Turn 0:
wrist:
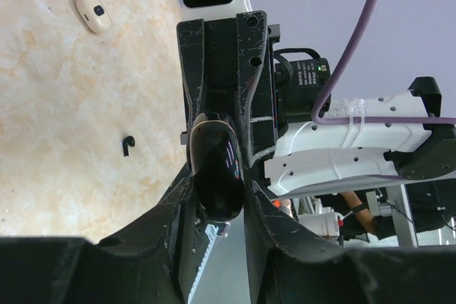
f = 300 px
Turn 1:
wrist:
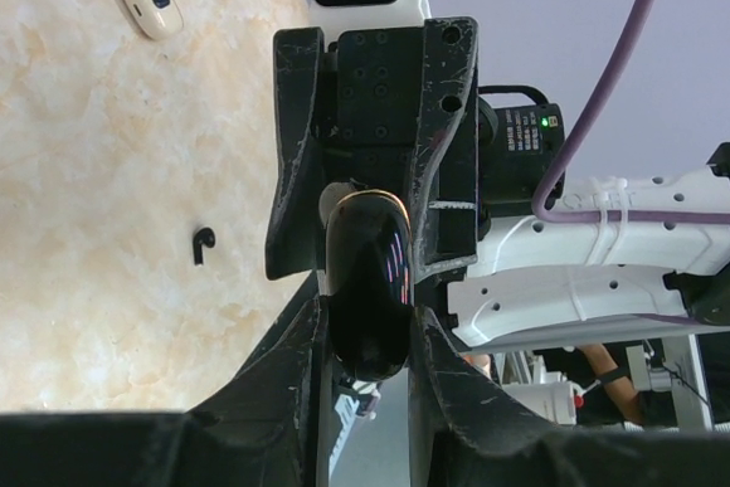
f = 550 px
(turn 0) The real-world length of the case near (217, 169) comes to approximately 0.053 m.
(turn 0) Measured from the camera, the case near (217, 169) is 0.131 m away.
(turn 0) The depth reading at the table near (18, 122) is 0.303 m.
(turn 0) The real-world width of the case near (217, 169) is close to 0.024 m.
